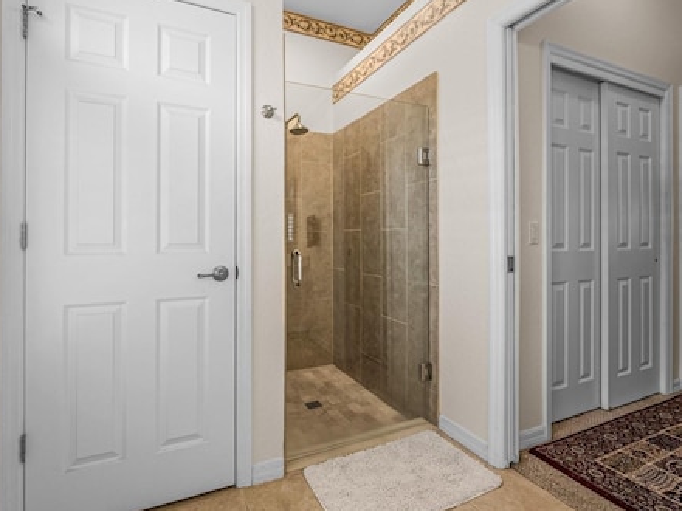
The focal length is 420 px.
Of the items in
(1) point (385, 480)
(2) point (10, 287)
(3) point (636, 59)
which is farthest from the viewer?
(3) point (636, 59)

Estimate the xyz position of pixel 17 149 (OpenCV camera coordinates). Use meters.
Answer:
(-1.09, -0.36, 1.43)

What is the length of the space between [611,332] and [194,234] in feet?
7.99

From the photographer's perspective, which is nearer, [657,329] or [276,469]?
[276,469]

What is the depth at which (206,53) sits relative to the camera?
1.68 meters

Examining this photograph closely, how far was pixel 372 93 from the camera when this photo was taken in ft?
9.80

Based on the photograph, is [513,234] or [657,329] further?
[657,329]

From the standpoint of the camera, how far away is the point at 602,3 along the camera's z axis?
7.53 feet

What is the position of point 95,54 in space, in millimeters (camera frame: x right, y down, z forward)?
(-897, -739, 1522)

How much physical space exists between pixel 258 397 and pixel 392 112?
69.5 inches

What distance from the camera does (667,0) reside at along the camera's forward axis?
2.61 meters

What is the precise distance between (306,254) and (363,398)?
1.04m

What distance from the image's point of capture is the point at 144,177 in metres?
1.60

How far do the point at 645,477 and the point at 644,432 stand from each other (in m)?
0.49

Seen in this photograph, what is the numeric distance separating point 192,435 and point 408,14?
8.60 feet

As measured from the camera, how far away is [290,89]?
6.91ft

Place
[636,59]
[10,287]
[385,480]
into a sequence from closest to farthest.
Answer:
1. [10,287]
2. [385,480]
3. [636,59]

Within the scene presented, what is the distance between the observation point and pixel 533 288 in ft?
6.86

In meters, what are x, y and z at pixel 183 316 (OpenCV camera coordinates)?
(-0.62, 0.24, 1.69)

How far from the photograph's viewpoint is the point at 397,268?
253 centimetres

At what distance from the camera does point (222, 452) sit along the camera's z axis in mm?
1786

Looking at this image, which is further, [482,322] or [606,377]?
[606,377]

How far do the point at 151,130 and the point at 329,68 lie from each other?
2183mm
